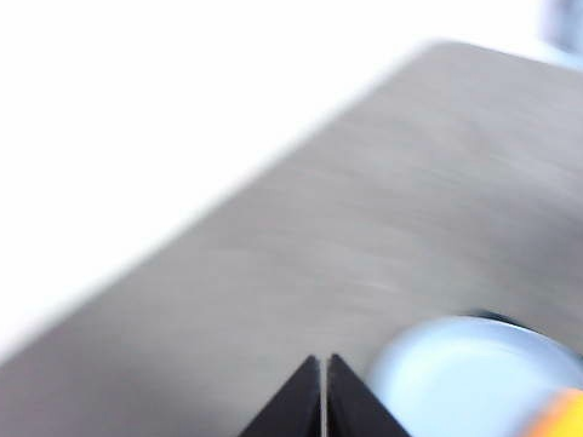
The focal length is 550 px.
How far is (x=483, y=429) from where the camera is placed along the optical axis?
47.7cm

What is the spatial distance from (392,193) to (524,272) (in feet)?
0.664

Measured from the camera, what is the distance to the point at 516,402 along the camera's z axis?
48.9 centimetres

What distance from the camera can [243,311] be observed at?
0.620 meters

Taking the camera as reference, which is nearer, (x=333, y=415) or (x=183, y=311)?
(x=333, y=415)

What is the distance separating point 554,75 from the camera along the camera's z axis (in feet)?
2.884

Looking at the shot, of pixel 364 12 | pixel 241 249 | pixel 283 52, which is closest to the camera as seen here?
pixel 241 249

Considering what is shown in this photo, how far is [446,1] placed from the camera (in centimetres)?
100.9

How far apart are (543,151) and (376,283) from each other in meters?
0.324

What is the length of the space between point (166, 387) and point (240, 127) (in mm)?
375

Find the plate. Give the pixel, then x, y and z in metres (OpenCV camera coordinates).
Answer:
(449, 396), at (0.148, 0.167, 0.504)

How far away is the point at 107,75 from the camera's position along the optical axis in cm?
60.1

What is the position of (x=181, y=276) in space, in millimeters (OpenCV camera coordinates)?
(-133, 71, 673)

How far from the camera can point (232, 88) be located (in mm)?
741

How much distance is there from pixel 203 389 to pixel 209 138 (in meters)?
0.339

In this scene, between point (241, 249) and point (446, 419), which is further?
point (241, 249)

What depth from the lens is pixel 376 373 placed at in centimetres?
54.0

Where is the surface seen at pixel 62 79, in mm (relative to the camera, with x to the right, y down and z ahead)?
(-225, -137, 567)
